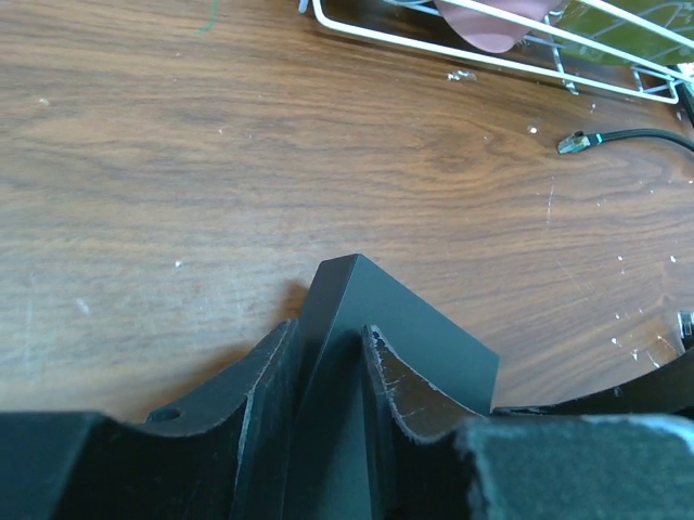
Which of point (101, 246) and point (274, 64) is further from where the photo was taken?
point (274, 64)

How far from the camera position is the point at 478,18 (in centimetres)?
23.9

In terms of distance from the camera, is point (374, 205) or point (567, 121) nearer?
point (374, 205)

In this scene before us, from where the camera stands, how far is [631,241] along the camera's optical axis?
334 mm

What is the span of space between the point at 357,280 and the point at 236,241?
6.1 centimetres

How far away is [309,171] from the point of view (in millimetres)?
205

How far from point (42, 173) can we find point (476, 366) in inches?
7.38

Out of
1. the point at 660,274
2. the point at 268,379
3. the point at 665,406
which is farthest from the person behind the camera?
the point at 660,274

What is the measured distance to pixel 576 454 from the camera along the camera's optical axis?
0.032 meters

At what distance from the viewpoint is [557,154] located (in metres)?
0.311

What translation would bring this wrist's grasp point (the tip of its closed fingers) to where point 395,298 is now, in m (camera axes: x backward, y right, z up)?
(-0.013, 0.024, 0.011)

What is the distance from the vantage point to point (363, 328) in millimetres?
138

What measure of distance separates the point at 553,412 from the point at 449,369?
5.4 centimetres

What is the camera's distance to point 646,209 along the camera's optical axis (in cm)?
35.7

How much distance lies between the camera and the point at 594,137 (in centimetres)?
31.9

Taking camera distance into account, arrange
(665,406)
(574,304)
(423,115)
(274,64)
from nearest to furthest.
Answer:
(665,406) → (274,64) → (423,115) → (574,304)

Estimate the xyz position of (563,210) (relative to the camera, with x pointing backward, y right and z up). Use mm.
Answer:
(-298, 149, 37)

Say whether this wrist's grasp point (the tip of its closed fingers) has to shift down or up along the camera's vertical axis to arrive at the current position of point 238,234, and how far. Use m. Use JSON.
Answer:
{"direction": "up", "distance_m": 0.037}

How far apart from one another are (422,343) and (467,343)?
28mm

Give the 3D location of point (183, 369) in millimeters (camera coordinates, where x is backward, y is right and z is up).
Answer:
(-160, -65, -41)

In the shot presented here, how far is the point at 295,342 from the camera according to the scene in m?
0.140

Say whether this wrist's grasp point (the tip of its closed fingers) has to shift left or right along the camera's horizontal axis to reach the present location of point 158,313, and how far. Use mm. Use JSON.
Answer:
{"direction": "left", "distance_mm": 66}

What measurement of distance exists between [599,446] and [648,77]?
475 mm

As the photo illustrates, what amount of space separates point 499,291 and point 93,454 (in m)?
0.240

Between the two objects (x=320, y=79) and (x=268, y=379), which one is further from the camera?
(x=320, y=79)

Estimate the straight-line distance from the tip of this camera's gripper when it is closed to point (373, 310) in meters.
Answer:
0.018

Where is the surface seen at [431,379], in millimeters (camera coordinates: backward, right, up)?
(-168, 31, -46)
